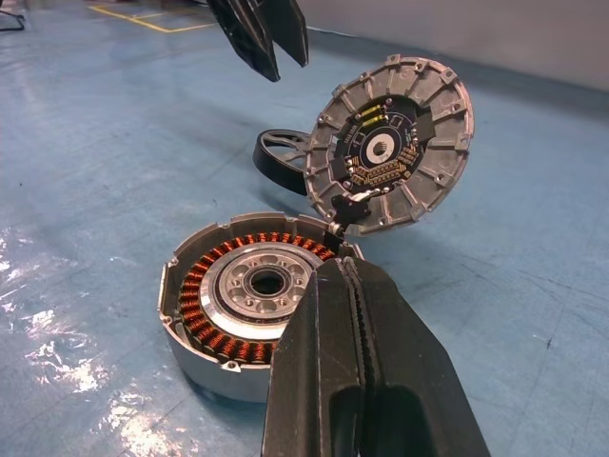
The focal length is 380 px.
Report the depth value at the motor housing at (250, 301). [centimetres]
16.7

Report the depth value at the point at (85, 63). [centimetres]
53.1

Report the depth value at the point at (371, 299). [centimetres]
7.7

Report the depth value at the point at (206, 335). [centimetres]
15.5

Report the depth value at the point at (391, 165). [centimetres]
19.2

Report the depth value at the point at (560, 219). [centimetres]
26.5

